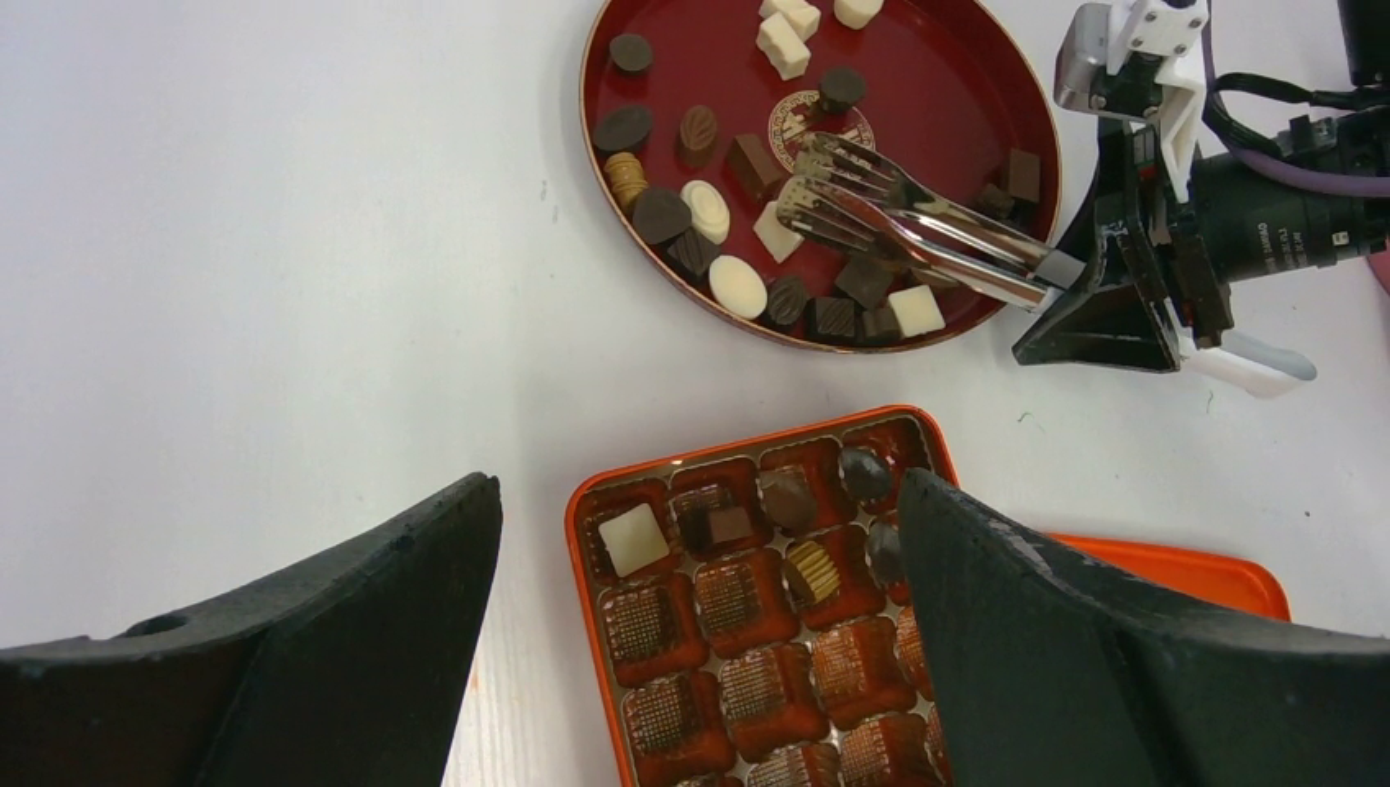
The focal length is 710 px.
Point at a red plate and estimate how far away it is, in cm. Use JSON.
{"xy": [943, 90], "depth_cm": 47.5}
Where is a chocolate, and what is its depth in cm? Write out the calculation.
Position in the image: (740, 289)
Endpoints: (713, 263), (761, 311)
Size in the image = sqrt((761 - 713)^2 + (311 - 263)^2) = 68 px
Physical size: about 3.7 cm
Distance = focal length * physical size / size in the image = 710 * 3.7 / 68 = 38.6 cm
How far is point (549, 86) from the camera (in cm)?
42.2
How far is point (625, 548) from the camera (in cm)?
33.2
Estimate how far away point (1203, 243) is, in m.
0.29
